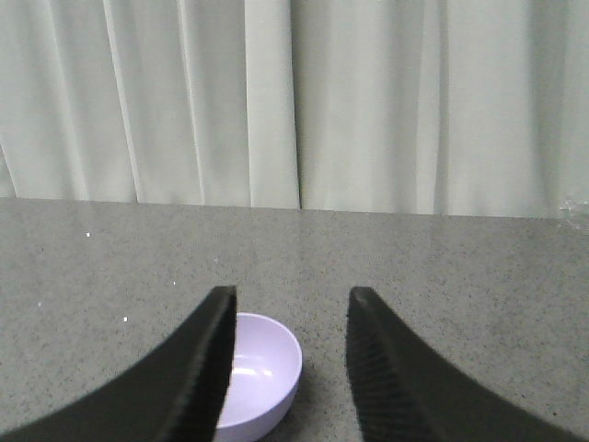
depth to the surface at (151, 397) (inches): 2.7
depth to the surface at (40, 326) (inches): 21.8
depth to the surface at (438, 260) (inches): 25.9
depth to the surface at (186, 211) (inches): 33.9
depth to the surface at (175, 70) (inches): 31.8
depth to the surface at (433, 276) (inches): 24.4
